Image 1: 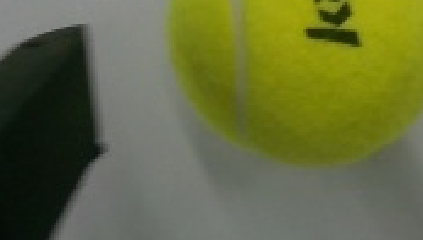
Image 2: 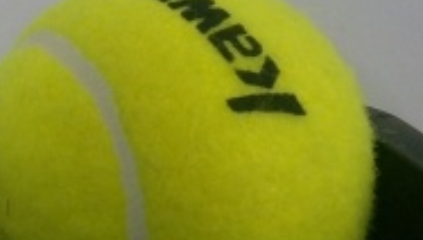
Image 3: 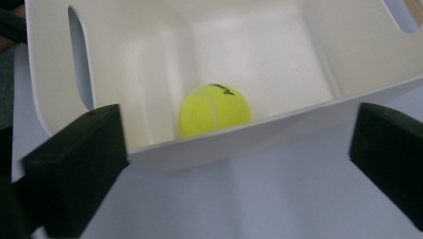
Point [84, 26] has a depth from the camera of 20 centimeters.
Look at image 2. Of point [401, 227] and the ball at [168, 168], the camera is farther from point [401, 227].
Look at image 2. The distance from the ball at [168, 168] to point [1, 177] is 3 centimeters.
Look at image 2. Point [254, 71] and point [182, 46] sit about 1 centimeter from each other.
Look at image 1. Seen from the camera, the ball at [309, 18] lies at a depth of 10 centimeters.
